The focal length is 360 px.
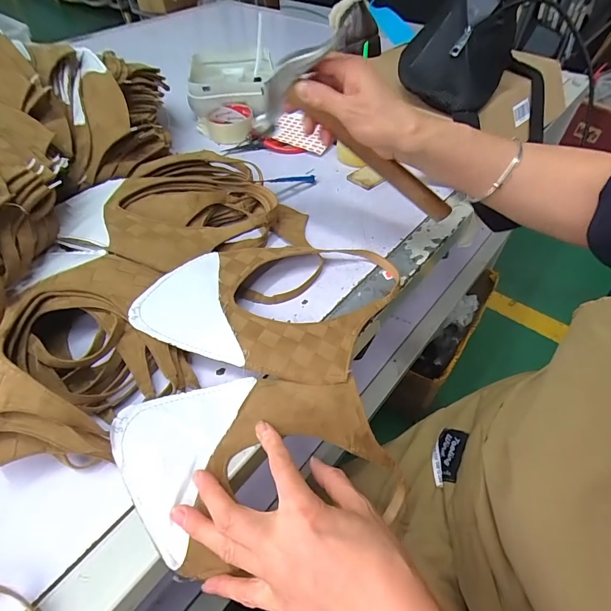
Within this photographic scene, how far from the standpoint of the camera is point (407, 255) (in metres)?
0.44

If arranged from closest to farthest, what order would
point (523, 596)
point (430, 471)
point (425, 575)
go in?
1. point (523, 596)
2. point (425, 575)
3. point (430, 471)

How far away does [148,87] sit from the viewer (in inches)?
21.63

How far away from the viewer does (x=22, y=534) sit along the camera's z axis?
0.26 metres

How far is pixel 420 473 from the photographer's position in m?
0.43

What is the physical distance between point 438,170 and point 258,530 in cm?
33.1

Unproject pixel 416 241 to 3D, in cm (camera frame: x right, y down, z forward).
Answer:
(13.9, -8.0, 45.5)

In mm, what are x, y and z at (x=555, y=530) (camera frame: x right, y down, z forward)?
(155, 140, 226)

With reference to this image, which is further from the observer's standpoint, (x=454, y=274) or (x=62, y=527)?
(x=454, y=274)

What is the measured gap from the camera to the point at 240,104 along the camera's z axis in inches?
25.68

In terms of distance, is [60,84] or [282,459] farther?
[60,84]

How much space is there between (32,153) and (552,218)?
53.9 centimetres

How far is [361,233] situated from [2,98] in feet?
1.50

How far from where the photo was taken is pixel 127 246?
0.38 metres

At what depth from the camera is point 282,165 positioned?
60.2cm

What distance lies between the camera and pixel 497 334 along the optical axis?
128.8cm

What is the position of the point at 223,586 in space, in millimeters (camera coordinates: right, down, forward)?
(-58, 198, 256)

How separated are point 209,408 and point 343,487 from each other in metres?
0.12

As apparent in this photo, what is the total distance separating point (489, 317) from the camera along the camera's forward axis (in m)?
1.29

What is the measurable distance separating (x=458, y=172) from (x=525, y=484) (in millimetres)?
266

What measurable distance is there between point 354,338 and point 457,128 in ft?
0.71

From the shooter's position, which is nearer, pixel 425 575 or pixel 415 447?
pixel 425 575

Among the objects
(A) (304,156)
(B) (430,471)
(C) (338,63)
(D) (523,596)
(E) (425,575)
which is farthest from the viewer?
(A) (304,156)
